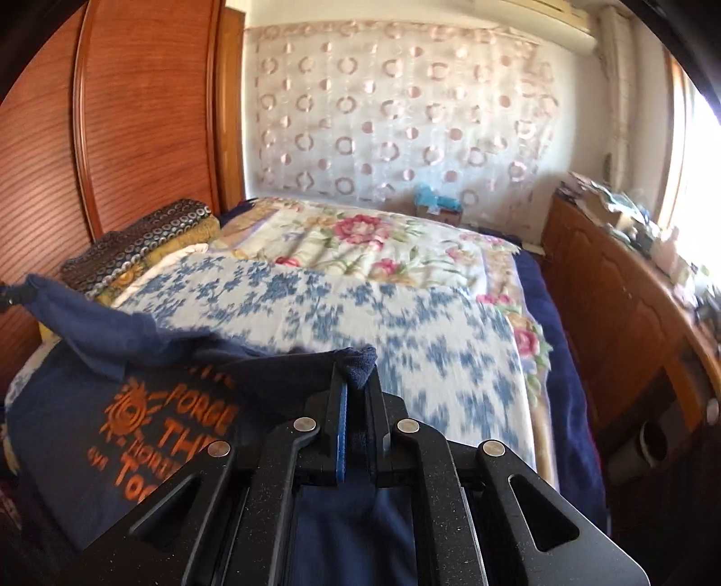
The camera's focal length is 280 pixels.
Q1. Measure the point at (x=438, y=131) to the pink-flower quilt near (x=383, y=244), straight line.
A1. 114.0 centimeters.

